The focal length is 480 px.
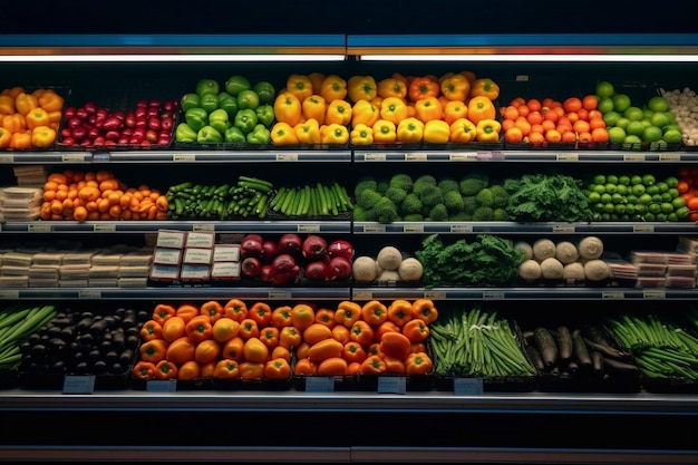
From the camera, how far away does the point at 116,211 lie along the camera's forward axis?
3.50 meters

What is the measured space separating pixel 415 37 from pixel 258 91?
1.35 meters

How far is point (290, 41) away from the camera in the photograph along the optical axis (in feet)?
10.1

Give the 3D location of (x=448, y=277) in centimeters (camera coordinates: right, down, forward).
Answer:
(73, 32, 348)

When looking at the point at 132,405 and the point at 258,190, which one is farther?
the point at 258,190

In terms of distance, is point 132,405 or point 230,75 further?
point 230,75

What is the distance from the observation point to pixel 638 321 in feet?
11.9

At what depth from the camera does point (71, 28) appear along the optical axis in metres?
3.51

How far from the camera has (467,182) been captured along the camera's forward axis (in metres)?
3.68

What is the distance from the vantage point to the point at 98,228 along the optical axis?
3459 mm

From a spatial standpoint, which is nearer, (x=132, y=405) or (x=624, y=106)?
(x=132, y=405)

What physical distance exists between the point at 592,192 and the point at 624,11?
1325 mm

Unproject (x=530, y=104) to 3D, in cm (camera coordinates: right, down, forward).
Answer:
(142, -100, 375)

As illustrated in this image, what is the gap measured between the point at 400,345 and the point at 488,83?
2128 millimetres

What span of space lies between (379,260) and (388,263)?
85 mm

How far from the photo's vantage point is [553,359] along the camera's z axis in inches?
128

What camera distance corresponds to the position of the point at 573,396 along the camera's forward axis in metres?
3.14

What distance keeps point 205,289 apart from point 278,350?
2.35 feet

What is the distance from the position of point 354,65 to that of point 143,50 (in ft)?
5.41

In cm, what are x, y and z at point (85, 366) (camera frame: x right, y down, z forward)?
(-173, 88, 314)

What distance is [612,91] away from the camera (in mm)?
3807
